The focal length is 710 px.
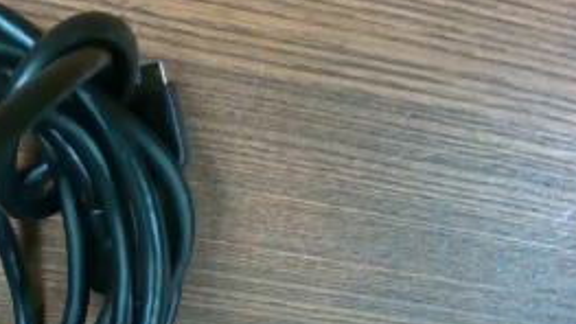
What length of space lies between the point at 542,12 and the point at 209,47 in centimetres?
9.2

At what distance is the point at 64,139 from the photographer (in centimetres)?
14.7

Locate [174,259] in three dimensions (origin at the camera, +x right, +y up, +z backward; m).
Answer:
(-0.027, -0.023, -0.166)

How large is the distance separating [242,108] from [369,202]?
4.4 cm

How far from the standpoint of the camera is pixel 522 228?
0.22 metres

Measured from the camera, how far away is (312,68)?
0.19 metres

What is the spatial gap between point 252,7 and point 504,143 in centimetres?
8.1

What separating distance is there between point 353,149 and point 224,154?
0.117 ft

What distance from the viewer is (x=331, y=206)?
19.9cm

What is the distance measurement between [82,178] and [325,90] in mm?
72

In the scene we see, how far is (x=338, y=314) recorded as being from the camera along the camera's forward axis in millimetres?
204

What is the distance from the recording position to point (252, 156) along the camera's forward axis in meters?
0.19

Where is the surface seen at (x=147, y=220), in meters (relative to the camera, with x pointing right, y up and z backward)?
(-0.031, -0.013, -0.154)

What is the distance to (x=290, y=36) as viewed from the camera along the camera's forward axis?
0.19 m

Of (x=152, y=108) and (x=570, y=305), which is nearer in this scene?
(x=152, y=108)

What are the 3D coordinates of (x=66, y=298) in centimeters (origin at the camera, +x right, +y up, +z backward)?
(-5.3, -3.3, -16.2)

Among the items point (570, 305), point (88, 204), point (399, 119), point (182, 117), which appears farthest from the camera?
point (570, 305)

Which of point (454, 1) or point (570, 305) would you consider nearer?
point (454, 1)

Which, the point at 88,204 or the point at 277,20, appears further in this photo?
the point at 277,20

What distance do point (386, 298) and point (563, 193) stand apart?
5.9cm

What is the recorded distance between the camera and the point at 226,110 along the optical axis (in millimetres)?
187

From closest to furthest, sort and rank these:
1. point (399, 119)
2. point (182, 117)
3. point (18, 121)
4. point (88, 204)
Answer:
point (18, 121)
point (88, 204)
point (182, 117)
point (399, 119)

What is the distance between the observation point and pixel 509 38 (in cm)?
20.9
